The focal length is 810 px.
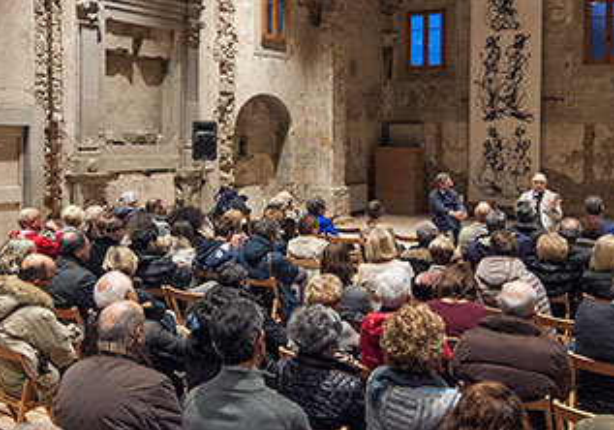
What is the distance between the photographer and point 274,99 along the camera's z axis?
12729 mm

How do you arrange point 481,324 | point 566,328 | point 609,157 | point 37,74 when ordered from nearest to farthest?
point 481,324, point 566,328, point 37,74, point 609,157

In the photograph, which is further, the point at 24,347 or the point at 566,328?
the point at 566,328

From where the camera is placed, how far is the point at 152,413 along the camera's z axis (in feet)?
8.38

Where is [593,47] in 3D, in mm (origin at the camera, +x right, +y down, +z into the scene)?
(4591, -2673, 13150)

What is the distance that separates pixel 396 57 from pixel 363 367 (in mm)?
11946

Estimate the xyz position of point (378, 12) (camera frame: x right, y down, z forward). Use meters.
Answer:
(1.29, -3.66, 14.85)

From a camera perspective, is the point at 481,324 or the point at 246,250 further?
the point at 246,250

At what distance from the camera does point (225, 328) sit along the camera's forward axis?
241 centimetres

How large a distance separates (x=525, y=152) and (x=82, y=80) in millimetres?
7463

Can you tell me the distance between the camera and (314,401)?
9.34 feet

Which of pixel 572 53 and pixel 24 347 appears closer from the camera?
pixel 24 347

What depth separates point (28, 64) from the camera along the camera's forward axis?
28.0 feet

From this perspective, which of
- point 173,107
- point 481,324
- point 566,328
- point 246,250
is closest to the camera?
point 481,324

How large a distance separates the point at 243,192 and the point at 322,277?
8538 millimetres

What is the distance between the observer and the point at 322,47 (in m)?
13.4

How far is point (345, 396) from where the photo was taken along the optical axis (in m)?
2.84

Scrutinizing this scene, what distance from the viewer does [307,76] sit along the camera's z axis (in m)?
13.2

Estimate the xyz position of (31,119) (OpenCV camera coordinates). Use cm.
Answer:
(-293, -101, 860)

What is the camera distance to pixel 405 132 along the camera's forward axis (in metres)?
14.8

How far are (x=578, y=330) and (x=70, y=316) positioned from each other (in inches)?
104

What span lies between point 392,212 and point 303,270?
8.79 meters

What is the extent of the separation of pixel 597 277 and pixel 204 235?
4.01 metres
